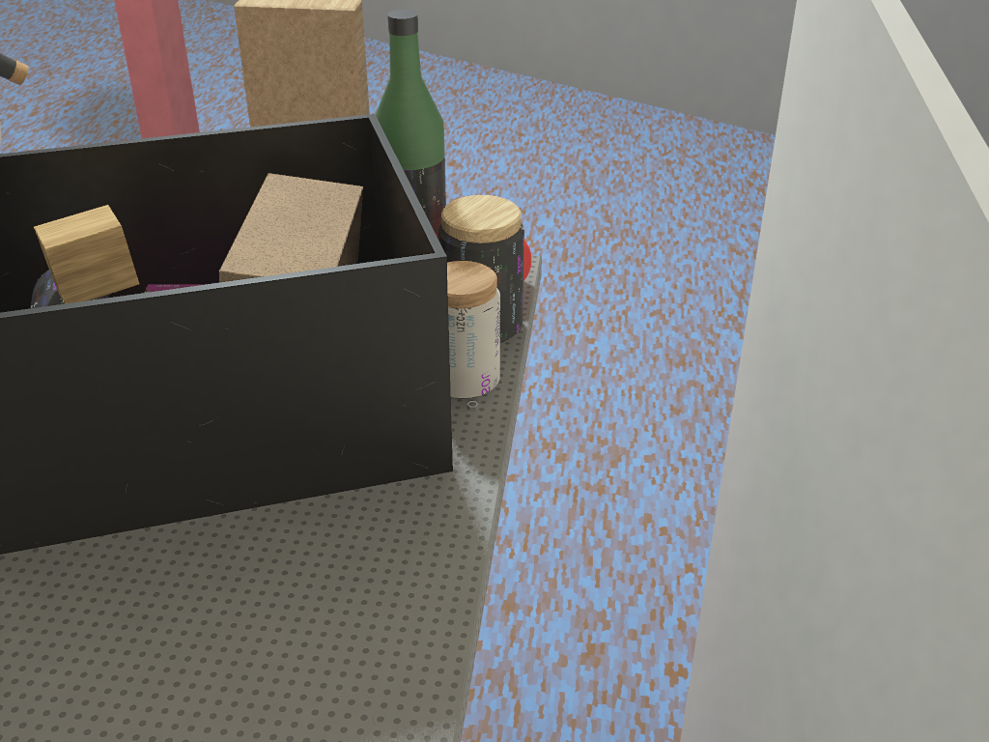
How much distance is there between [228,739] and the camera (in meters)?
0.751

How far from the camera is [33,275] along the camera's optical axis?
1079 millimetres

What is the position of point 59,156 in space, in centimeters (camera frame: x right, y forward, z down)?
(-40.6, 102.1, -20.0)

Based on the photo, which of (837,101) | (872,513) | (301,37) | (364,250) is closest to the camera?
(872,513)

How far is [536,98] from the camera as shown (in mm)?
4181

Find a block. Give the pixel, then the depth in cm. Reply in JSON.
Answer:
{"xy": [87, 255], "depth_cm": 90.6}

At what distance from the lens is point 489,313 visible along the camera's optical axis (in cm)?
101.9

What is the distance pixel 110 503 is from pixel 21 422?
10.5 centimetres

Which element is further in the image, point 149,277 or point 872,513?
point 149,277

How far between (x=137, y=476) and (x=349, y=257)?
27.7cm

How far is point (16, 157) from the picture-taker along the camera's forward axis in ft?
3.317

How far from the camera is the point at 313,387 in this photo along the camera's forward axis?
35.02 inches

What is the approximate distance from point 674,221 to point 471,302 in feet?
8.037

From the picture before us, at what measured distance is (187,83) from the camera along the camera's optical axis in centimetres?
325.5

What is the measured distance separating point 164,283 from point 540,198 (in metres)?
2.453

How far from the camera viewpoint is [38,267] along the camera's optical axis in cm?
107.5

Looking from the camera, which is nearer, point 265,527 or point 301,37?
point 265,527

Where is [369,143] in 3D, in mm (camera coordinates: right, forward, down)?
(-126, 1098, -228)
